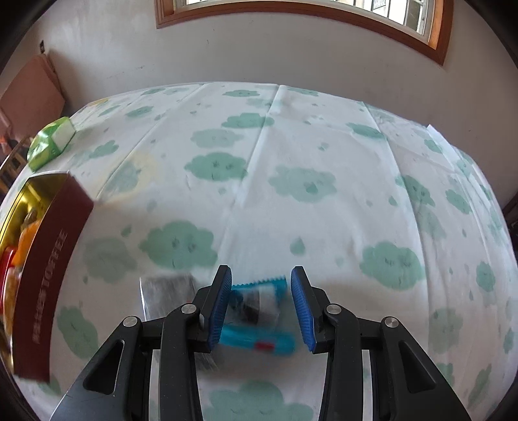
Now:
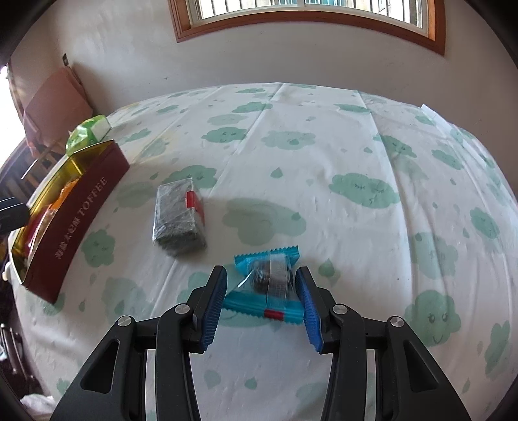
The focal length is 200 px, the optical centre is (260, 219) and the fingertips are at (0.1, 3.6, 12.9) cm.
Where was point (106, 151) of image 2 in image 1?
[61, 191]
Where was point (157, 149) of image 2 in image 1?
[127, 179]
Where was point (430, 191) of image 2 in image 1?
[448, 253]
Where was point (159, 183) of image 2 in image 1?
[136, 248]
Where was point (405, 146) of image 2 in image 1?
[424, 189]
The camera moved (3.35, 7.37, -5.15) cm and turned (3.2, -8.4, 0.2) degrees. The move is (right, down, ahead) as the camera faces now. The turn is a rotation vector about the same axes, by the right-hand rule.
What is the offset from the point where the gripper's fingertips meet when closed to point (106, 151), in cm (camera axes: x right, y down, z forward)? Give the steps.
Match in image 1: (61, 191)
Lens distortion: too large to triangulate
Depth by eye ~ 19.5 cm
Right of the camera ~ -20.4 cm
Down from the camera ~ -9.0 cm
From the fingertips = (right, down, depth) - fingertips = (-20.4, -9.0, 19.5) - (0.1, 3.6, 12.9) = (-20.5, -12.6, 6.6) cm
Would closing now pinch that exact spot? no
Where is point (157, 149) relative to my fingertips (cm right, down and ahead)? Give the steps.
Match in image 1: (127, 179)
Lens distortion: too large to triangulate
Depth by eye ~ 26.2 cm
Right of the camera ~ -15.5 cm
Down from the camera ~ -10.7 cm
From the fingertips = (right, down, depth) - fingertips = (-15.5, -10.7, 26.2) - (0.1, 3.6, 12.9) = (-15.6, -14.3, 13.3) cm
Would closing now pinch that exact spot? no
